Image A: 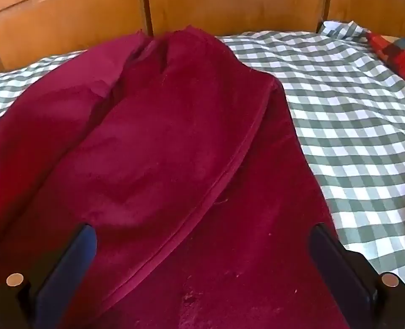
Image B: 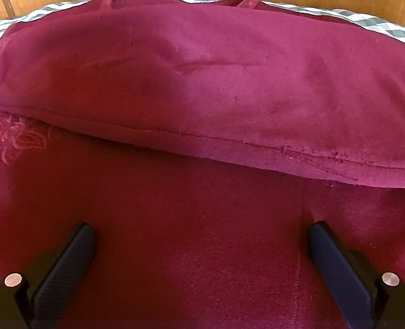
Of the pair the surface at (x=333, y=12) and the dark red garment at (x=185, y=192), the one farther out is the surface at (x=333, y=12).
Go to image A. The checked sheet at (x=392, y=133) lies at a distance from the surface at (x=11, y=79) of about 62.4 cm.
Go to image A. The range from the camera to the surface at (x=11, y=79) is 37.7 cm.
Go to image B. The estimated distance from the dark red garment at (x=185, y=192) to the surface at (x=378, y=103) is 11.4 cm.
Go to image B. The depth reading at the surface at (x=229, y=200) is 10.6 cm.
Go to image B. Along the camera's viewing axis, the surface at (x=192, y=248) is 9.5 cm out.
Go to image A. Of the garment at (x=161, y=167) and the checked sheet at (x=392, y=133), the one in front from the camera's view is the garment.
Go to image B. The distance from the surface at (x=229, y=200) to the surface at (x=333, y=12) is 27.2 cm.
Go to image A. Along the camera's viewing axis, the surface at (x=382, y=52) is 35.2 cm out.
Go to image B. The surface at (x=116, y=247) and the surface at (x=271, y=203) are 6.6 cm apart.
